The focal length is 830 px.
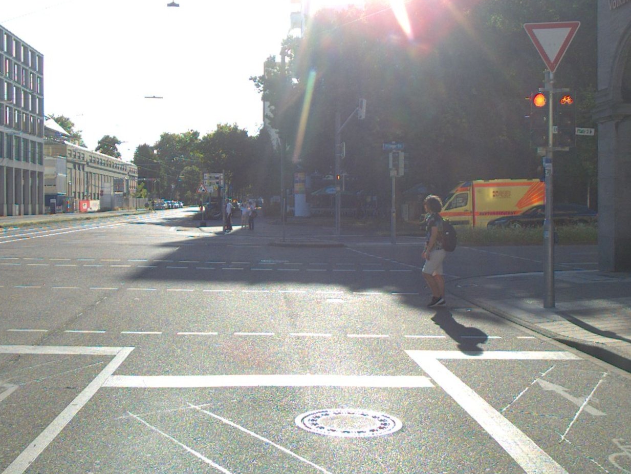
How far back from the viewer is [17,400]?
21.8 ft

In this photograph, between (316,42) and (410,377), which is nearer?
(410,377)

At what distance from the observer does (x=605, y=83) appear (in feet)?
60.5

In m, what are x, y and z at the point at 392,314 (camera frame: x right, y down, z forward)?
(1.15, 1.11, 12.51)

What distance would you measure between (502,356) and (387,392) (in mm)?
2315

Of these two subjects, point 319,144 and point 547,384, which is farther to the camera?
point 319,144

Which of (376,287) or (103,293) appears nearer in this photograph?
(103,293)

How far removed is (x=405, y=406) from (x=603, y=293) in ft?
27.9

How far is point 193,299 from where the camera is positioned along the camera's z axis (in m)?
14.1

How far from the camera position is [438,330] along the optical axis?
10920 mm

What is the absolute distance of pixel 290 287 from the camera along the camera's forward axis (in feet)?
53.3

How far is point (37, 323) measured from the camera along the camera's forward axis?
11.0 metres

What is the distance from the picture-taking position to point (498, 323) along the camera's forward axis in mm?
11623

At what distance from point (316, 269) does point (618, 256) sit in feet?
23.2

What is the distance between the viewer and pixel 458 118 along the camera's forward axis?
45.8m

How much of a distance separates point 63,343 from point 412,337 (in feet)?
13.5

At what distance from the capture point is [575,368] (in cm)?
840

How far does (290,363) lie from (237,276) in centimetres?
1018

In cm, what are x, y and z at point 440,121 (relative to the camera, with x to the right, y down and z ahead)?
(696, -613, 4613)

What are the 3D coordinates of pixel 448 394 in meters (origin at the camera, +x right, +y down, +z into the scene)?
(1.12, 1.27, 7.07)

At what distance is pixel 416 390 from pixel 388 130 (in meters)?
41.1

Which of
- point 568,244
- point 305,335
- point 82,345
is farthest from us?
point 568,244

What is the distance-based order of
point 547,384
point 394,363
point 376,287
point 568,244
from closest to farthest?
point 547,384 < point 394,363 < point 376,287 < point 568,244
